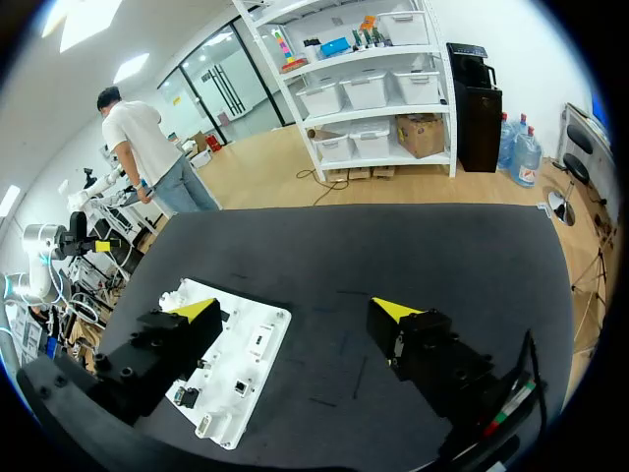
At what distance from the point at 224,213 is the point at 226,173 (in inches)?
91.98

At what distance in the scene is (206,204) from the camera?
138.1cm

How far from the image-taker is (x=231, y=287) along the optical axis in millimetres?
371

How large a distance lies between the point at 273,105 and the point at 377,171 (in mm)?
2101

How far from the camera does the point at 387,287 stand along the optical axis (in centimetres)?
26.2

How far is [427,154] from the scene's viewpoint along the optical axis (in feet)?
3.890

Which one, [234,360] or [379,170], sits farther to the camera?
[379,170]

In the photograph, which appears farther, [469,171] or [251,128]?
[251,128]

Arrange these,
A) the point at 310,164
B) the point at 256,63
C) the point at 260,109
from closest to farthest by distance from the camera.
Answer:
the point at 310,164 → the point at 256,63 → the point at 260,109

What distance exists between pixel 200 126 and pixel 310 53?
9.905 ft

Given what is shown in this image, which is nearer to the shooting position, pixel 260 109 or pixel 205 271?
pixel 205 271

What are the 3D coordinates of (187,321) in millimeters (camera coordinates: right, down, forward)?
(-51, 40, 74)

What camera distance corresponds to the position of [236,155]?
297.6cm

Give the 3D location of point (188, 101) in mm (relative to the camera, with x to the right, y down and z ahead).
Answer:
(-2035, -2274, 2738)

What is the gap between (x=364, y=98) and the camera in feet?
3.435

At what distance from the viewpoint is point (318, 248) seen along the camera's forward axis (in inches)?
14.03

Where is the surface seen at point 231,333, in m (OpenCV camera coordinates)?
(-0.117, 0.168, 0.295)

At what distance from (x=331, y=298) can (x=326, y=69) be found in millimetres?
1743

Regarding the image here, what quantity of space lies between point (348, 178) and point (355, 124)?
43.2 centimetres

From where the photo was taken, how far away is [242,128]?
3.149 metres

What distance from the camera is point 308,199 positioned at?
1597 millimetres

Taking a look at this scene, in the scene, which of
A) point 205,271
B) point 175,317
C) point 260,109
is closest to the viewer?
point 175,317

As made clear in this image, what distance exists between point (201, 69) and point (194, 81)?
0.275 meters
